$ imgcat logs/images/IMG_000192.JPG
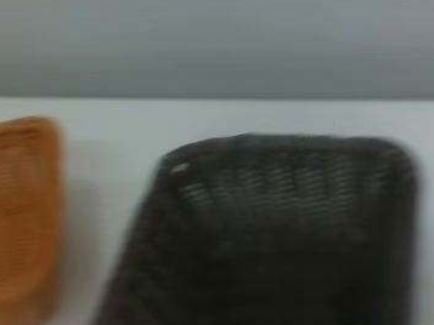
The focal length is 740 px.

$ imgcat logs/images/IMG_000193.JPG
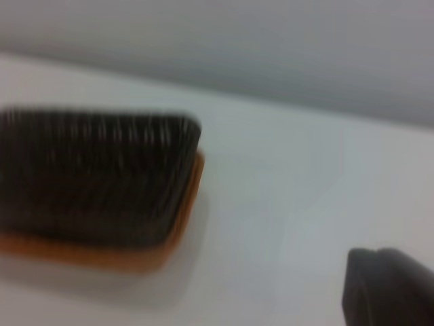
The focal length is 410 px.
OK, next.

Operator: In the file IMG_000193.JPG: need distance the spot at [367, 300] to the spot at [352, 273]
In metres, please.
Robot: 0.017 meters
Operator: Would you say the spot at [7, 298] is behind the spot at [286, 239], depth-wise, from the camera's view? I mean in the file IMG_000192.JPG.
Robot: No
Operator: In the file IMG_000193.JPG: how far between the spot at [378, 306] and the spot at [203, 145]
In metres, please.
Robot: 0.542 meters
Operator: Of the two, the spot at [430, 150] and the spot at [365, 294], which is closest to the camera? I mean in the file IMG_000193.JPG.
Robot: The spot at [365, 294]
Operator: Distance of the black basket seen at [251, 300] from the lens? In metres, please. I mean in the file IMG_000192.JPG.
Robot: 0.573 meters
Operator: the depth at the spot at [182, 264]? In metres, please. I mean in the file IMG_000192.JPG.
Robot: 0.582 meters
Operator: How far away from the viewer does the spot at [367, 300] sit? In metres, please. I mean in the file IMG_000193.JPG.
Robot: 0.104 meters
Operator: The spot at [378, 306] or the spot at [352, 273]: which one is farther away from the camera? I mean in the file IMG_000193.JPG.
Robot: The spot at [352, 273]
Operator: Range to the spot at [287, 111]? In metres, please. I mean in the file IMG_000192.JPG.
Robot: 0.718 meters
